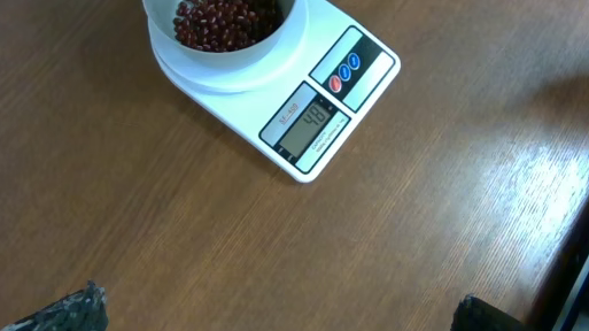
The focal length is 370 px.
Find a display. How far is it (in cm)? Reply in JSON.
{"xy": [316, 116], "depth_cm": 33.4}
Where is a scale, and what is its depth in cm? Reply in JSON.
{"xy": [293, 101], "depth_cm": 33.3}
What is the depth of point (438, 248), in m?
0.329
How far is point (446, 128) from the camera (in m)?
0.354
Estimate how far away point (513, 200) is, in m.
0.340
